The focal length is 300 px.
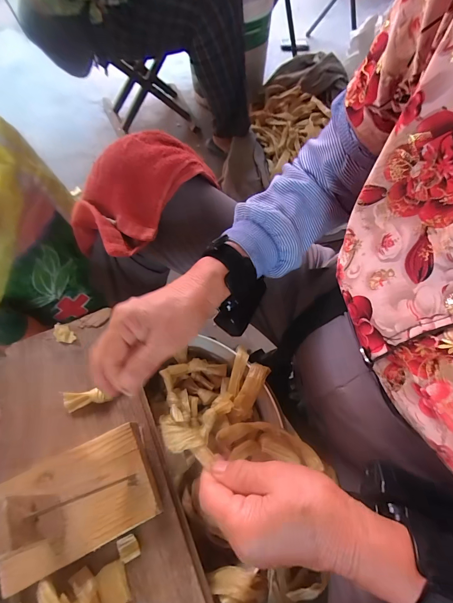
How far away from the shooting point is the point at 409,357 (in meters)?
0.202

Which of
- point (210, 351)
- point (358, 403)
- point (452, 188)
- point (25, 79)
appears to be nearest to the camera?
point (452, 188)

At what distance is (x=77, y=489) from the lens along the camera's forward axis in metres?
0.293

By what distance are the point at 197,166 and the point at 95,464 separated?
34.9 centimetres

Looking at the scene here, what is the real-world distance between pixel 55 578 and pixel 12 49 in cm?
165.7

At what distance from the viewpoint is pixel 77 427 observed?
0.341 meters

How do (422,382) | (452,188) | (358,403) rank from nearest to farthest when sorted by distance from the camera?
1. (452,188)
2. (422,382)
3. (358,403)

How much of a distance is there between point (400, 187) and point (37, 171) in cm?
59.1

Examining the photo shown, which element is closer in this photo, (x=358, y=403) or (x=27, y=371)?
(x=358, y=403)

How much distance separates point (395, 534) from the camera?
0.201 meters

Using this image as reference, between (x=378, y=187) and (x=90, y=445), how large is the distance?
0.352 metres

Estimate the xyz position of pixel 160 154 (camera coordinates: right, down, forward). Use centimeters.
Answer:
(-7.6, -17.0, 34.5)

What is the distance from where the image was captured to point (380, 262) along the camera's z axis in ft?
0.705

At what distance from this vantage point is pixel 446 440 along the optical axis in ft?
0.635

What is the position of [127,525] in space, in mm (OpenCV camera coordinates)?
(-92, 210, 279)

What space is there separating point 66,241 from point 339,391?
1.886 feet

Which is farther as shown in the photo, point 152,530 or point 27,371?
point 27,371

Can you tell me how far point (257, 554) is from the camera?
8.03 inches

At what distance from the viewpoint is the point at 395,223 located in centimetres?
20.2

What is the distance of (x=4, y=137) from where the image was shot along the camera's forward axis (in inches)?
18.90

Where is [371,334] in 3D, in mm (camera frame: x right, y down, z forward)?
(112, 26, 230)

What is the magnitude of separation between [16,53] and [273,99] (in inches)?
42.24

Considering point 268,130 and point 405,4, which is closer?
point 405,4
